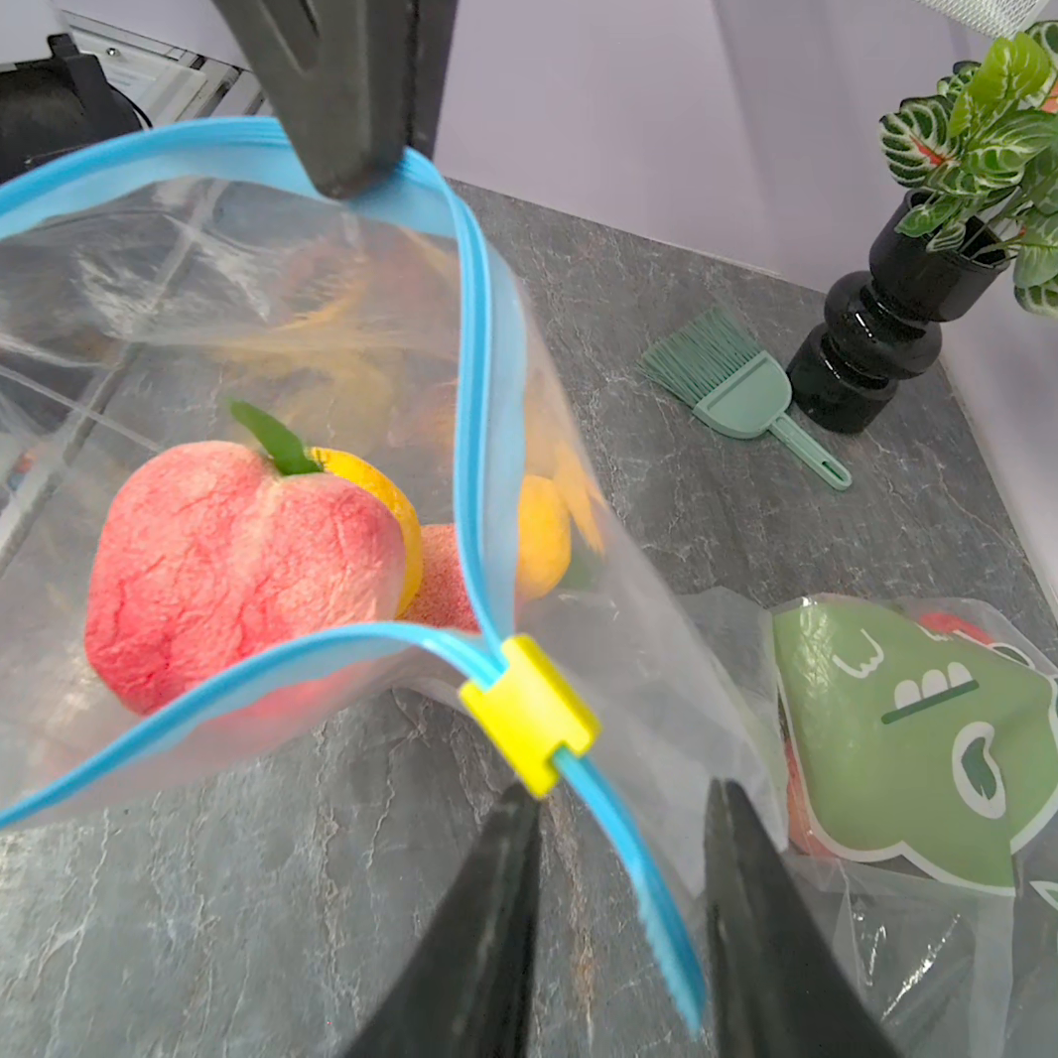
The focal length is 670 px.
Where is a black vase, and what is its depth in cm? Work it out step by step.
Location: (870, 344)
Endpoints: (844, 277), (937, 355)
Span in the image = √((937 - 844)² + (355 - 277)²) = 121 px
Real span ≈ 9.8 cm
Depth = focal length × real span / span in the image = 670 × 9.8 / 121 = 54.3 cm
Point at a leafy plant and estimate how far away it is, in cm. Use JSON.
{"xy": [1022, 150], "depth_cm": 38.9}
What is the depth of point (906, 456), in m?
0.621
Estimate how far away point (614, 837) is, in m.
0.077
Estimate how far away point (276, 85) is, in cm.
8.7
